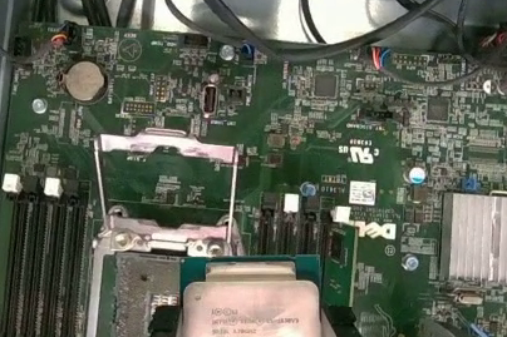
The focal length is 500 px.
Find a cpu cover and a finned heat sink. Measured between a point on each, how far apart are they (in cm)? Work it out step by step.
Cpu cover: at (198, 150), depth: about 24.8 cm
Finned heat sink: at (495, 238), depth: about 23.9 cm
Offset in the image plane: about 15.0 cm
Depth offset = 24.8 - 23.9 = 0.9 cm
Distance = sqrt(offset in the image plane^2 + depth offset^2) = sqrt(15.0^2 + 0.9^2) = 15.0 cm
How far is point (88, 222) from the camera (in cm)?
25.2
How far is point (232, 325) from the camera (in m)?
0.155
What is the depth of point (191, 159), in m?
0.254
